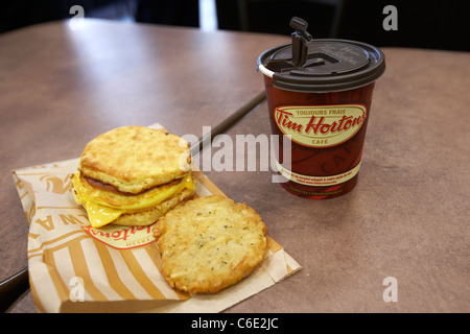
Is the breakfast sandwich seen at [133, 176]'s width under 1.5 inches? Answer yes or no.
no

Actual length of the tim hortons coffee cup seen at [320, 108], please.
Somewhere around 4.9 inches.

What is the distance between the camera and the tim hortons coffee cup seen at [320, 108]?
Its depth is about 13.6 inches.

